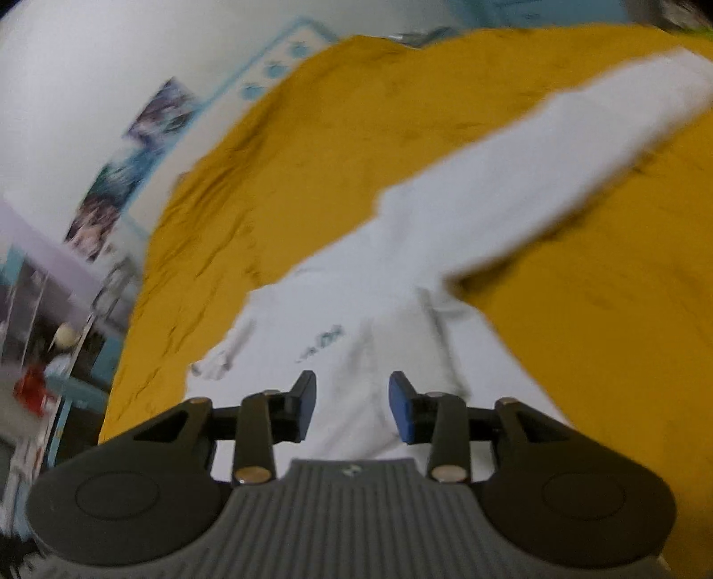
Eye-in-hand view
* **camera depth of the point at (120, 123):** 1.42 m
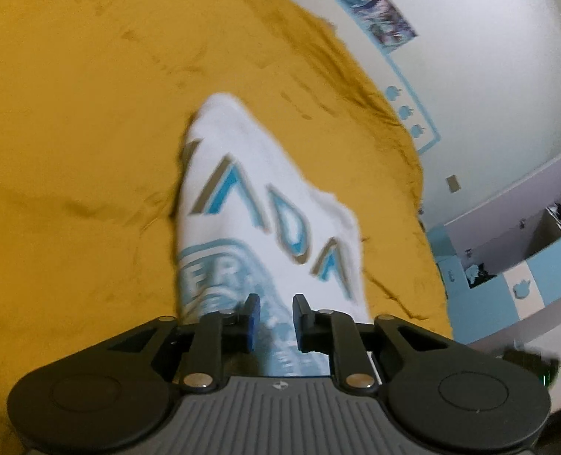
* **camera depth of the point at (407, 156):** 1.63 m
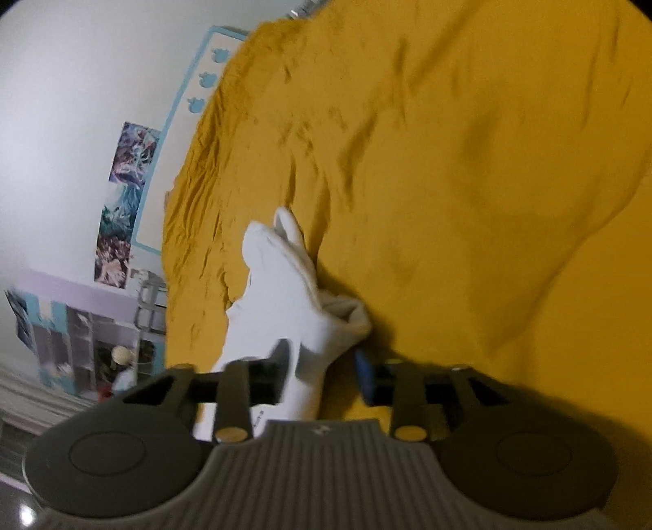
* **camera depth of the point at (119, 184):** 1.74 m
